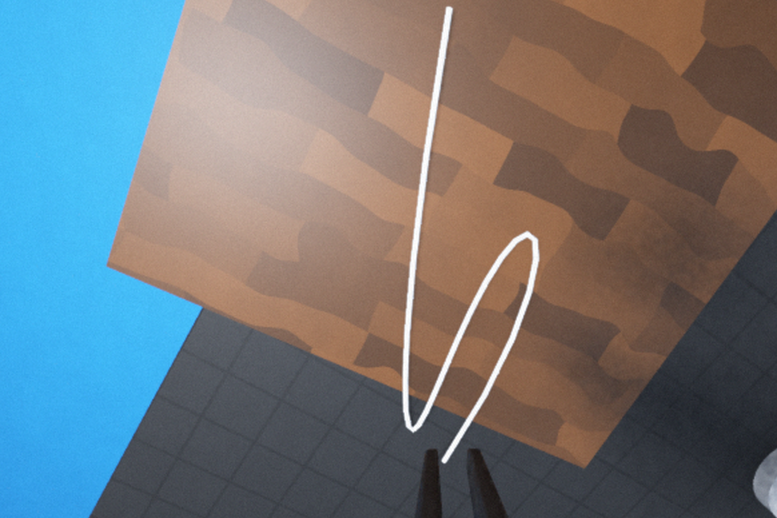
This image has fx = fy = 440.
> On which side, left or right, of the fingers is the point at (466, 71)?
It's right for the point at (466, 71).
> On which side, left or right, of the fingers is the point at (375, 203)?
It's left for the point at (375, 203).
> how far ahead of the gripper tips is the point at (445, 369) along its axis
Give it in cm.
About 23.7 centimetres, forward only.
